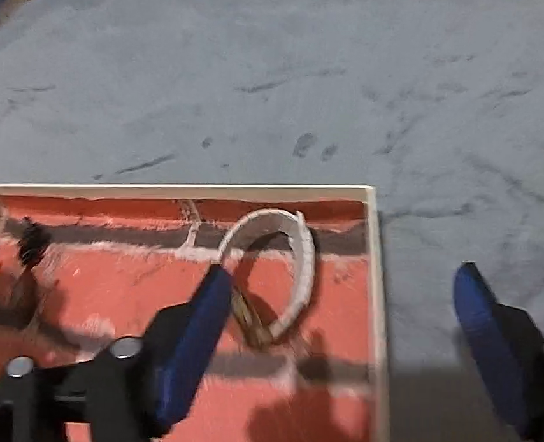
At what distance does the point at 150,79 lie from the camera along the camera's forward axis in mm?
384

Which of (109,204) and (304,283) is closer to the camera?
(304,283)

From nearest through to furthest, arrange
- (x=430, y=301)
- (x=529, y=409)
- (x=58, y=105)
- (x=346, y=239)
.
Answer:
(x=529, y=409), (x=430, y=301), (x=346, y=239), (x=58, y=105)

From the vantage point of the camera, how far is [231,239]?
0.237 meters

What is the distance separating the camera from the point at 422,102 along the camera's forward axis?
302mm

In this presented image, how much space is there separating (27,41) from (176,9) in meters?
0.306

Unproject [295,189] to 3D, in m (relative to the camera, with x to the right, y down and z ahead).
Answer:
(0.014, -0.019, 0.234)

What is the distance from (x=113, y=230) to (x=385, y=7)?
1.240ft

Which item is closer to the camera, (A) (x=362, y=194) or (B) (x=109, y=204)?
(A) (x=362, y=194)

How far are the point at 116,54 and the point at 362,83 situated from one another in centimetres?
31.0

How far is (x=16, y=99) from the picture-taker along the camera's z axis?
42.9 centimetres

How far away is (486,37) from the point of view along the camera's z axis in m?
0.344

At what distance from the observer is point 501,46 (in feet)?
1.091

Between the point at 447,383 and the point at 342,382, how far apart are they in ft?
0.185

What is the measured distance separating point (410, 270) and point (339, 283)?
44 millimetres

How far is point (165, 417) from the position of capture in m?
0.074

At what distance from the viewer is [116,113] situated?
1.194ft

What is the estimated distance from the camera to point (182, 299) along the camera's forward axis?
9.38 inches

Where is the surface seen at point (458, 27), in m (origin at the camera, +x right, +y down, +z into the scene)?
(0.201, -0.212, 0.362)

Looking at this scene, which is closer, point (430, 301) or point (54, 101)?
point (430, 301)

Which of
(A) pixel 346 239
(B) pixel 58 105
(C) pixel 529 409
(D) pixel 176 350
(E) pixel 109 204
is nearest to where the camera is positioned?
(C) pixel 529 409

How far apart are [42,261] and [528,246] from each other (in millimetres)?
348

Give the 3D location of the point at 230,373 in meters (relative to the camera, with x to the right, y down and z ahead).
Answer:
(-0.025, 0.084, 0.207)
